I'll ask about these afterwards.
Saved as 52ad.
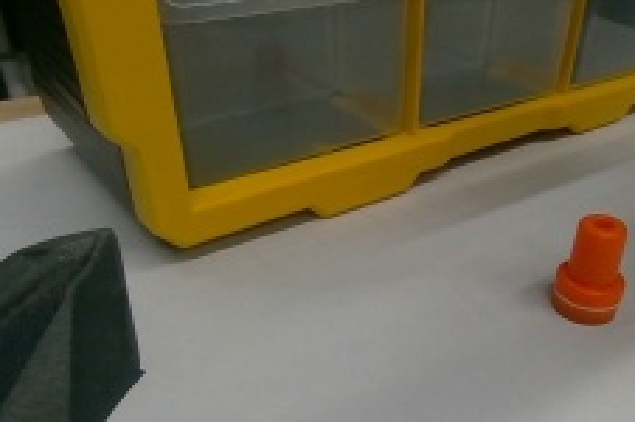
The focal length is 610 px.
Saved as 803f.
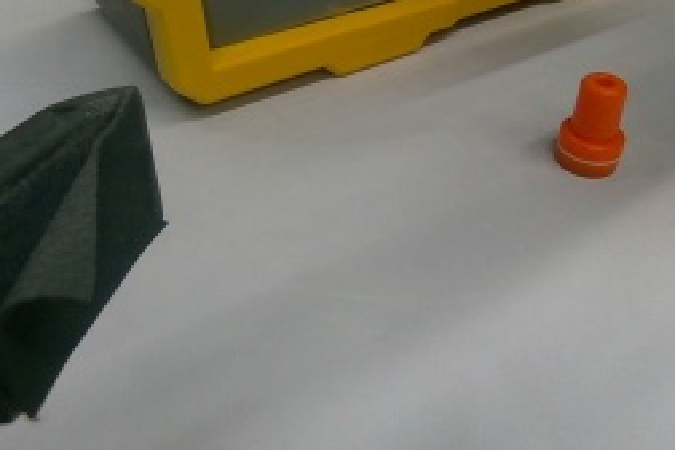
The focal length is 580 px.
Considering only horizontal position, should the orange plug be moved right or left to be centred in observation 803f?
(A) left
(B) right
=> A
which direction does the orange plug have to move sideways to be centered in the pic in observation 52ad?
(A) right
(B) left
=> B
